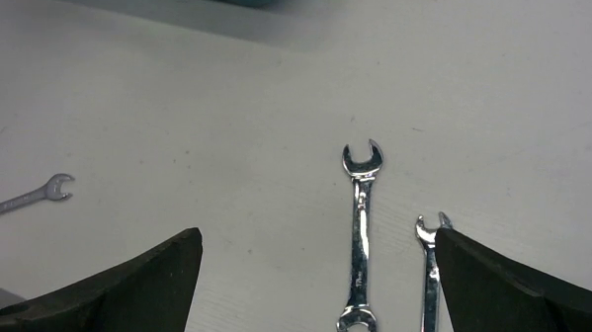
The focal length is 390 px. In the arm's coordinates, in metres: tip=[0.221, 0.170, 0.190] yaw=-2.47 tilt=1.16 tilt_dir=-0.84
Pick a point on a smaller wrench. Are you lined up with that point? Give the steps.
Smaller wrench: at (51, 191)
Going straight down, the gripper lands at: (353, 276)
Error right in the image ≈ -0.309 m
Error up in the image ≈ 0.092 m
Image right, in the arm's axes = (cos(yaw), sin(yaw)) = (cos(-2.47), sin(-2.47)) = (-0.783, -0.622)
Image up, in the arm's axes = (-sin(yaw), cos(yaw)) = (0.622, -0.783)
Move = error right × image right + error up × image up = -0.309 × (-0.783, -0.622) + 0.092 × (0.622, -0.783) = (0.299, 0.120) m
Target = tip + move = (0.221, 0.170) + (0.299, 0.120) = (0.520, 0.290) m
Length of the move = √(0.299² + 0.120²) = 0.322 m
Lined up (within 0.02 m)? 0.322 ≥ 0.02, so no
